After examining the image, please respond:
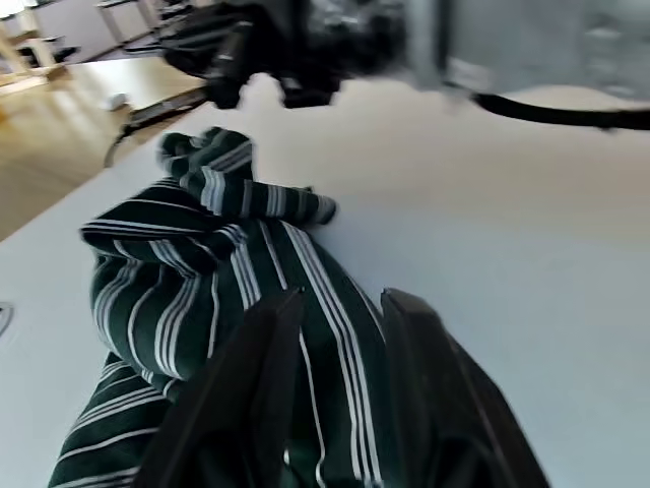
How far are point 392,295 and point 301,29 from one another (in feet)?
0.54

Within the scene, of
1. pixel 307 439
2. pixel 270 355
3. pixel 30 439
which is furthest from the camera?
pixel 30 439

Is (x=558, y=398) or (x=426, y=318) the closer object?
(x=426, y=318)

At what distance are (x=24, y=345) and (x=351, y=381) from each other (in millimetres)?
254

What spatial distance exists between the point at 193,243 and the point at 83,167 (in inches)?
14.89

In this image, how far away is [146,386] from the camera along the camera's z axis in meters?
0.16

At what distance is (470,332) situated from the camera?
0.546 ft

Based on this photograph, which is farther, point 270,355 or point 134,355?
point 134,355

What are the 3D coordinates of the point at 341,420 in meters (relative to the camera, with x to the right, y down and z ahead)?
(0.004, 0.070, 0.138)

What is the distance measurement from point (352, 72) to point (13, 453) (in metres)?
0.30

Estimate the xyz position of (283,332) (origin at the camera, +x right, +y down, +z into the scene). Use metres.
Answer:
(-0.012, 0.017, 0.074)

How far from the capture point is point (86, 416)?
0.484 feet

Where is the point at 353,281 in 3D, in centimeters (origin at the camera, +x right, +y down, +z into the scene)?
(1.4, 1.1, 20.0)

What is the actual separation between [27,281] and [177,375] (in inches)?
9.67

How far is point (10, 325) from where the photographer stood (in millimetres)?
244

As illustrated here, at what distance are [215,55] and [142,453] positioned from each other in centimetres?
20.8

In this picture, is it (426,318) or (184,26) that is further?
(184,26)

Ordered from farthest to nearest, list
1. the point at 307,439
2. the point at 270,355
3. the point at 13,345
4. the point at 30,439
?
the point at 13,345 > the point at 30,439 > the point at 307,439 > the point at 270,355

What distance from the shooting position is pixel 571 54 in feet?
0.46

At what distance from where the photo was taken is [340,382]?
0.478ft

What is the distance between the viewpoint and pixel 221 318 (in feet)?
0.53

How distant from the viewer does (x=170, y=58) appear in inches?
7.44

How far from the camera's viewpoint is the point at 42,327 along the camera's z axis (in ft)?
0.77
